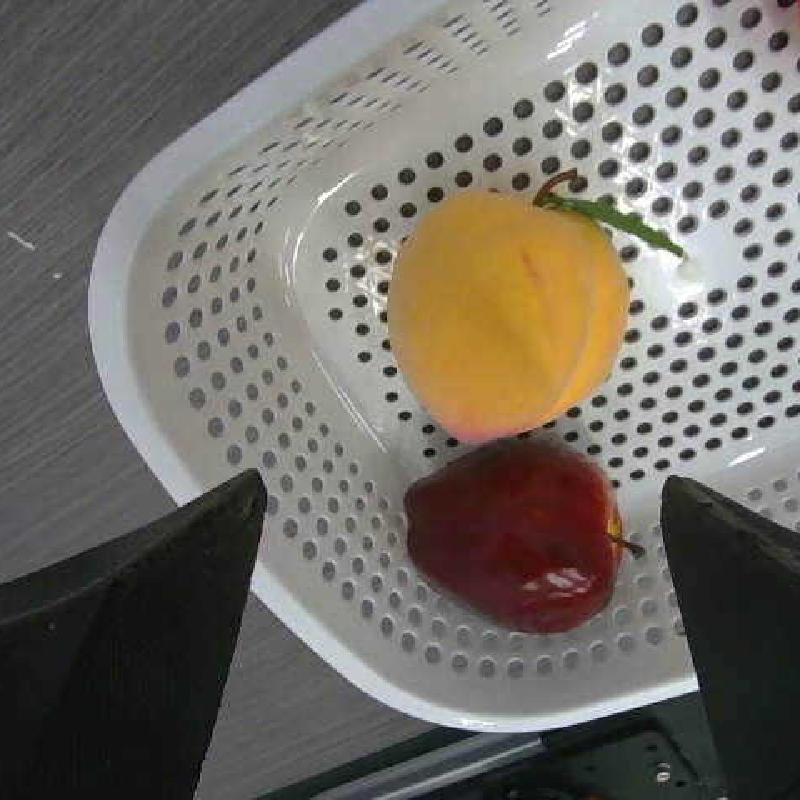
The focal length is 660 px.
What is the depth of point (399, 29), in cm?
14.4
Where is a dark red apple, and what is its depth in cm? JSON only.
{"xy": [514, 525], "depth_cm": 23.2}
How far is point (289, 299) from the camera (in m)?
0.259
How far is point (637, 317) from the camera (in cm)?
26.0
